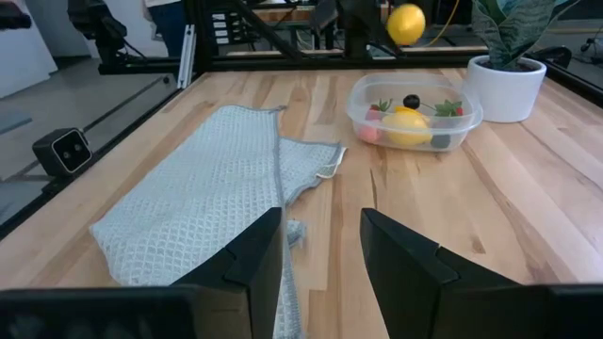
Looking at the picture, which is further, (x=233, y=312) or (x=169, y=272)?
(x=169, y=272)

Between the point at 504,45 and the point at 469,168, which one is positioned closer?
the point at 469,168

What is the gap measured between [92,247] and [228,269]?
0.28 meters

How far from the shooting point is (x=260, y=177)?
344 millimetres

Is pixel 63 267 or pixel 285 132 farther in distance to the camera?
pixel 285 132

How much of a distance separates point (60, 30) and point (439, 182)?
488.9 centimetres

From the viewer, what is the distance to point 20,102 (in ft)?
10.49

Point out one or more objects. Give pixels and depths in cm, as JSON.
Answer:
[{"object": "dark berry", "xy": [411, 100], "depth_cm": 46.5}]

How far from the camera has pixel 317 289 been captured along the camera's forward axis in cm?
23.0

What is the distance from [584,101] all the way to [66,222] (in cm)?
73.2

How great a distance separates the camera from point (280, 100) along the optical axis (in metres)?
0.56

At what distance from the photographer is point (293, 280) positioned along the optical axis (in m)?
0.23

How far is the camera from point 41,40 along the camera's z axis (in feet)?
11.68

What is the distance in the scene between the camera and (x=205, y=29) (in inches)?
27.14

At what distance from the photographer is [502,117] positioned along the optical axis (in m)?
0.43

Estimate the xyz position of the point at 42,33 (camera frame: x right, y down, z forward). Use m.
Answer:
(-3.140, -1.650, 3.706)

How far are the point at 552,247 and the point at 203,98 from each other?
554 millimetres

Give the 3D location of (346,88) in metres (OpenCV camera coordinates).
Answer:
(0.088, -0.152, 0.585)
